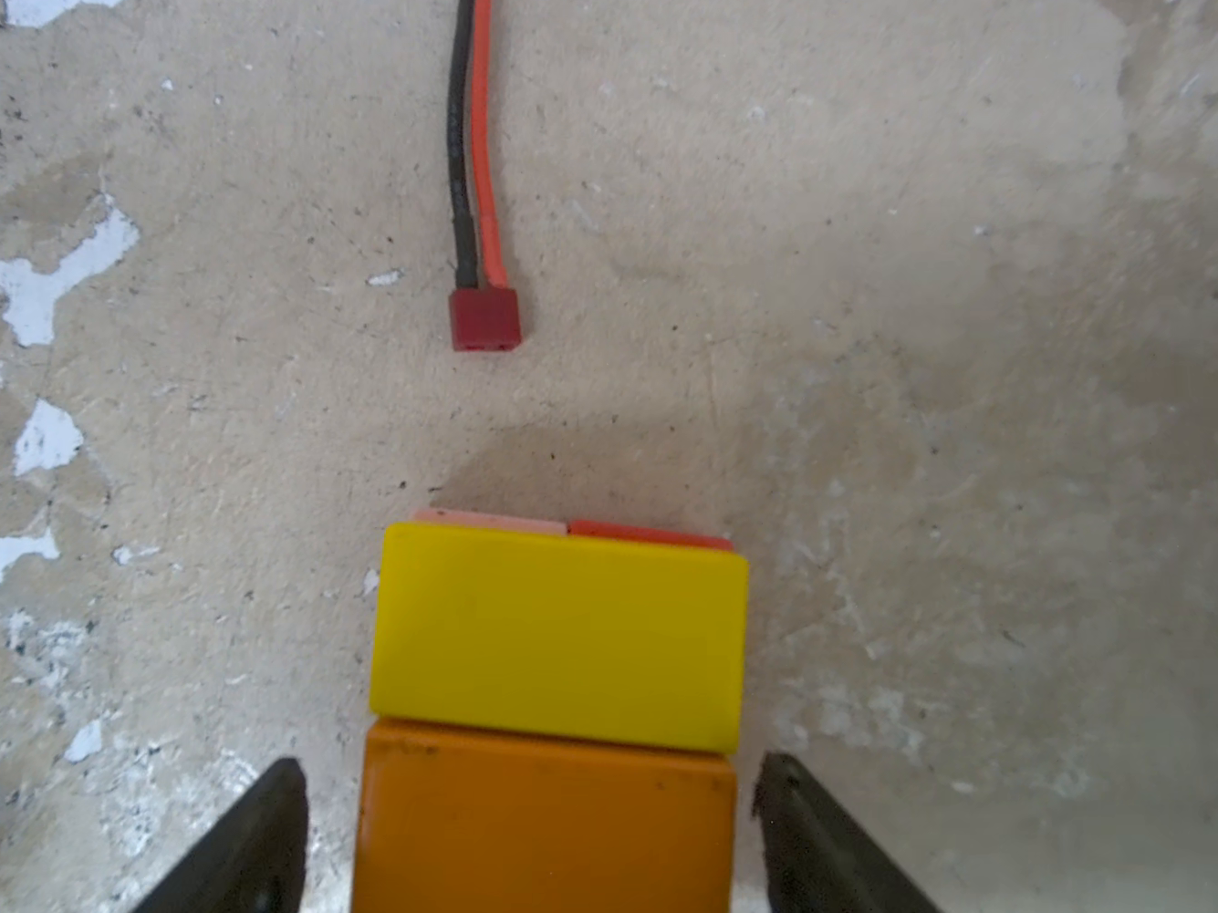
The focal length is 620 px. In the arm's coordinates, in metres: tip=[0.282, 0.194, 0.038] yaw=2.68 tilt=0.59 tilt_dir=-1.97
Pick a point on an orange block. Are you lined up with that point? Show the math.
Orange block: pixel (542, 847)
Where the gripper would land: (523, 797)
Gap right in the image ~ 0.003 m
Gap up in the image ~ -0.006 m
Image right, in the arm's axes = (cos(yaw), sin(yaw)) = (cos(2.68), sin(2.68)) = (-0.895, 0.445)
Image up, in the arm's axes = (-sin(yaw), cos(yaw)) = (-0.445, -0.895)
Move = gap right * image right + gap up * image up = 0.003 * (-0.895, 0.445) + (-0.006) * (-0.445, -0.895) = (0.000, 0.007) m
Target = tip + move = (0.282, 0.194) + (0.000, 0.007) = (0.282, 0.201) m
Distance to move = sqrt(0.000**2 + 0.007**2) = 0.007 m
Lined up (within 0.02 m)? 0.007 < 0.02, so yes
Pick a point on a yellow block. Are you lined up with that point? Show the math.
Yellow block: pixel (557, 640)
Where the gripper would land: (523, 797)
Gap right in the image ~ 0.006 m
Gap up in the image ~ 0.022 m
Image right, in the arm's axes = (cos(yaw), sin(yaw)) = (cos(2.68), sin(2.68)) = (-0.895, 0.445)
Image up, in the arm's axes = (-sin(yaw), cos(yaw)) = (-0.445, -0.895)
Move = gap right * image right + gap up * image up = 0.006 * (-0.895, 0.445) + 0.022 * (-0.445, -0.895) = (-0.015, -0.017) m
Target = tip + move = (0.282, 0.194) + (-0.015, -0.017) = (0.267, 0.177) m
Distance to move = sqrt((-0.015)**2 + (-0.017)**2) = 0.023 m
Lined up (within 0.02 m)? 0.023 >= 0.02, so no
